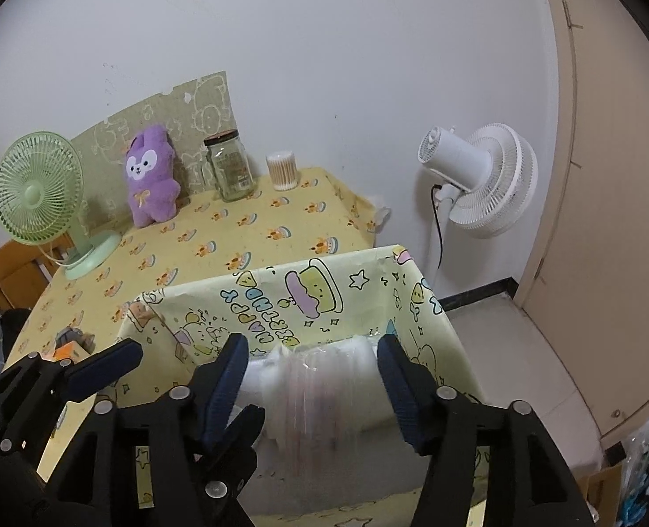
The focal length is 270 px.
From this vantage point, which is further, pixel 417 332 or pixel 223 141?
pixel 223 141

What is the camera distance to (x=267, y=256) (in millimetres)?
352

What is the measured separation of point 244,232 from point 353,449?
0.349 metres

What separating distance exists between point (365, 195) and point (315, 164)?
16.2 cm

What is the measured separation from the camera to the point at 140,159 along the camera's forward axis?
458 mm

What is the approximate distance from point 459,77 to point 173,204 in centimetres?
78.5

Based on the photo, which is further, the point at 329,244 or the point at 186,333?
the point at 329,244

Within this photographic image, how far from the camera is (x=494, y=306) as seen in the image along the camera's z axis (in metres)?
1.114

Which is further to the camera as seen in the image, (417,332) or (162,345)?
(162,345)

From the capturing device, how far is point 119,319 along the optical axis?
28.7 cm

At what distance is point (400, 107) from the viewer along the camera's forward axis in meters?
0.578

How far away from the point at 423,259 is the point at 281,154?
0.603 meters

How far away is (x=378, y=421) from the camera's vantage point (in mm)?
154

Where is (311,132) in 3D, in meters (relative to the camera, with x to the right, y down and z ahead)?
(-0.028, -0.306, 0.586)

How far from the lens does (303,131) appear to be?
58.1cm

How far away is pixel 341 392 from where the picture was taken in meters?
0.161

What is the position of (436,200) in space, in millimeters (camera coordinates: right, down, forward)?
(263, -147, 588)
